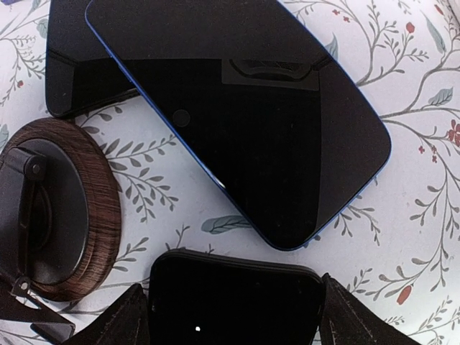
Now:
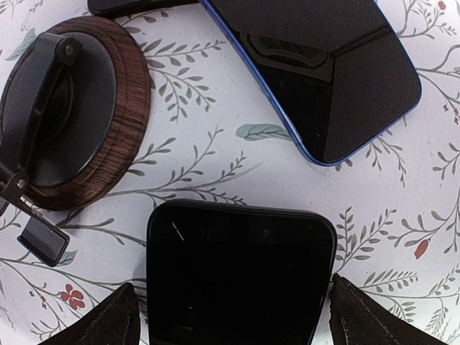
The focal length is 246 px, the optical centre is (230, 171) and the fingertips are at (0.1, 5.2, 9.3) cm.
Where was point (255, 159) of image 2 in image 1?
[223, 249]
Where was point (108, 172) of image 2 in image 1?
[95, 273]
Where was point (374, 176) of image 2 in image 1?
[345, 243]
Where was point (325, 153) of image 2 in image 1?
[289, 239]
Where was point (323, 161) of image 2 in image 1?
[286, 247]
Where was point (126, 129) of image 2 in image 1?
[103, 236]
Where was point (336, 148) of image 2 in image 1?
[299, 231]
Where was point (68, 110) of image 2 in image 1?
[49, 221]
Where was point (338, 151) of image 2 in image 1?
[302, 234]
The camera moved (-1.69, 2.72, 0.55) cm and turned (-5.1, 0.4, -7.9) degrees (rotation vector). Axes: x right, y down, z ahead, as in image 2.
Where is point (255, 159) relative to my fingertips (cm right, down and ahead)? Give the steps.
Match in image 1: (223, 249)
Lens distortion: small
With the camera's turn undone = (223, 249) rotated by (5.1, -0.4, 7.9) degrees = (213, 224)
Disparity in y = 224 - 159 = 65 px
Pixels from centre = 224 - 171 = 53 px
Depth = (focal length * move down - pixels from centre * move ahead) / disparity = (246 * 2.72 - 53 * 0.55) / 65 = (669.12 - 29.15) / 65 = 639.97 / 65 = 9.8 cm
Right of the camera = (x - centre x) * depth / focal length = (255 - 230) * 9.8 / 246 = 1.0 cm
Down from the camera = (y - centre y) * depth / focal length = (159 - 171) * 9.8 / 246 = -0.5 cm
From the fingertips = (right, down, depth) - fingertips = (1.0, -0.5, 9.8) - (0.1, 5.2, 9.3) = (0.9, -5.7, 0.5) cm
Would the fingertips close on that exact spot? no
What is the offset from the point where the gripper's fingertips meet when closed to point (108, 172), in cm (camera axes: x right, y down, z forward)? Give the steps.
Match in image 1: (95, 273)
Lens distortion: too large to triangulate
Depth by eye ≈ 8.8 cm
Right of the camera ≈ -4.8 cm
Down from the camera ≈ 0.1 cm
From the fingertips = (right, down, depth) - fingertips = (-4.8, 0.1, 8.8) - (0.1, 5.2, 9.3) = (-4.9, -5.1, -0.5) cm
Would the fingertips close on that exact spot? no
